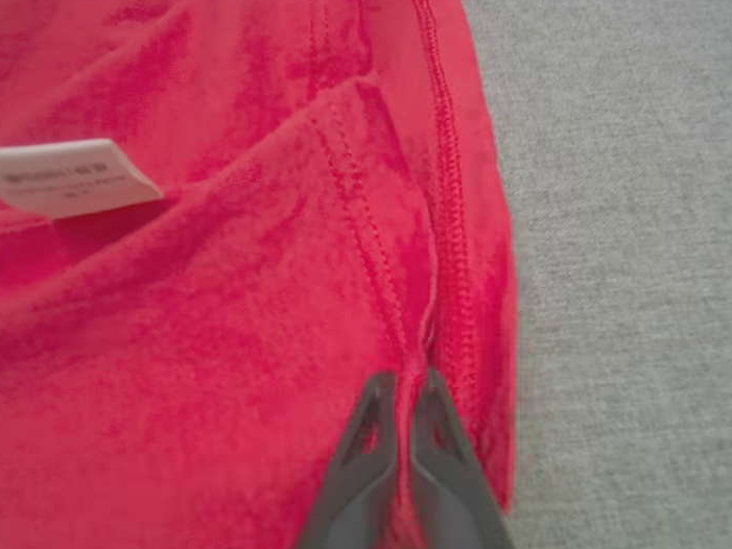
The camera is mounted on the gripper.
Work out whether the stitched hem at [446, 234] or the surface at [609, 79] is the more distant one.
the surface at [609, 79]

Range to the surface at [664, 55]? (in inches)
6.2in

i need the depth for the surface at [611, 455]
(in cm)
9.2cm

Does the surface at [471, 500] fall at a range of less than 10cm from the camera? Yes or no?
yes

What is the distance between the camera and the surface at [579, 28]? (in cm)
16.9cm

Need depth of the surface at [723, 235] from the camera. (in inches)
4.6in

